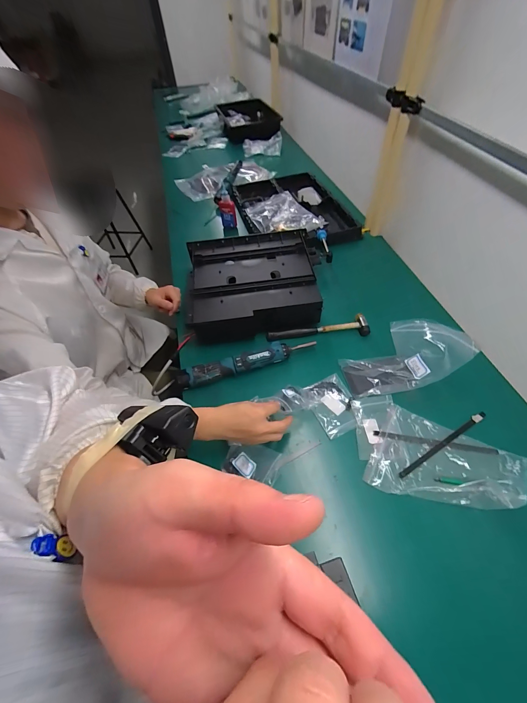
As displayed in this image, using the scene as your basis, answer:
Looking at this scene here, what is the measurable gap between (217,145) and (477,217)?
1.43 meters

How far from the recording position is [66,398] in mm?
315

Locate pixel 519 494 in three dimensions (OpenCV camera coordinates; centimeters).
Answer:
(43.1, 24.0, 49.1)

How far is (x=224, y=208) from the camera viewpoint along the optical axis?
3.297ft

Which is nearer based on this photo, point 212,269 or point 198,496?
point 198,496

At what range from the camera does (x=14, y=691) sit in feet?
0.52

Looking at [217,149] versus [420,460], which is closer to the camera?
[420,460]

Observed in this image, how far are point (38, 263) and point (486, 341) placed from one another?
121.8 cm

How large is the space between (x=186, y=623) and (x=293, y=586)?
0.177ft

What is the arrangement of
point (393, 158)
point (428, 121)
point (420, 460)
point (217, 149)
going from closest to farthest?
point (420, 460)
point (428, 121)
point (393, 158)
point (217, 149)

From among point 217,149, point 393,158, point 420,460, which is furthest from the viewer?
point 217,149

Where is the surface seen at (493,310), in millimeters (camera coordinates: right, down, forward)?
(704, -125, 894)

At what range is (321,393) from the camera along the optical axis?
0.64 meters

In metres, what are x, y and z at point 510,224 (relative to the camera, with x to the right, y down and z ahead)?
(0.672, -0.344, 0.795)

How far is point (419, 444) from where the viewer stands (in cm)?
56.1

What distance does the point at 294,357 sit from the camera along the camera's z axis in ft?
2.28

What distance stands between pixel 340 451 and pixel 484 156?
0.79 metres

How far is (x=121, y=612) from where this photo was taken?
0.14m

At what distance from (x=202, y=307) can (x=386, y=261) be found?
55.3cm

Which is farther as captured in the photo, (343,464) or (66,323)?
(66,323)

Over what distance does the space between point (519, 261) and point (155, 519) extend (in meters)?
1.09

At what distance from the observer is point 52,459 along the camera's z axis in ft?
0.77

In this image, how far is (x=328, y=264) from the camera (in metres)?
0.84
